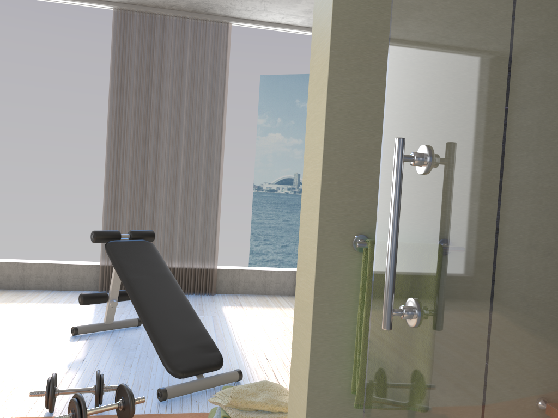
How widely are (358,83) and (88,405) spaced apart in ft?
6.53

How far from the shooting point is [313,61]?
1.37 meters

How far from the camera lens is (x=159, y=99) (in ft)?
15.4

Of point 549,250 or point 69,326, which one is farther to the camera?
point 69,326

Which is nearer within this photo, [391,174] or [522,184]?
[522,184]

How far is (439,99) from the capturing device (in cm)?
72

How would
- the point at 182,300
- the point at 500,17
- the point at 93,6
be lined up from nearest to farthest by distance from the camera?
the point at 500,17 < the point at 182,300 < the point at 93,6

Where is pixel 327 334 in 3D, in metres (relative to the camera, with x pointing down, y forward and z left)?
(0.32, 1.24, -0.12)

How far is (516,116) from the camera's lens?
547 mm

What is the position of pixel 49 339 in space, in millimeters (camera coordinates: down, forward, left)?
(872, 3214, 1528)

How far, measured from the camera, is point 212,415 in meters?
2.18

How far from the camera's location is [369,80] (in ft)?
4.06

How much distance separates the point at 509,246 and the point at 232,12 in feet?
14.9

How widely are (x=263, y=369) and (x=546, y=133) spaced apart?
8.72 ft

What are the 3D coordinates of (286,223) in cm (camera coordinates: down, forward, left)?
(110, 3538, -58)

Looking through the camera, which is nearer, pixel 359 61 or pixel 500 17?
pixel 500 17

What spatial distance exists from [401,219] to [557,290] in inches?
14.1

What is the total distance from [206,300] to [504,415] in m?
4.27

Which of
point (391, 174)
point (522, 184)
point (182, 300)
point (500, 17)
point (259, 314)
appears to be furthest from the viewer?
point (259, 314)

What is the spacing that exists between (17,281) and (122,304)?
1.15 m

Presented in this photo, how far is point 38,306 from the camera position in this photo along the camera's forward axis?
4047 millimetres

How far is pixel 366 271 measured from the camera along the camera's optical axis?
122cm

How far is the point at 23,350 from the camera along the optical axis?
2982mm
